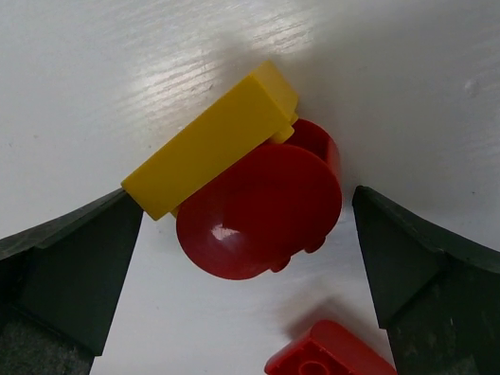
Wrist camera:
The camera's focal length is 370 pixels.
Is the red lego at pixel (327, 352)'s pixel x-coordinate less than half the image width?
(A) yes (B) no
B
After turning this image 90 degrees to the left, is the red lego at pixel (327, 352) in the top or bottom half?
(A) top (B) bottom
A
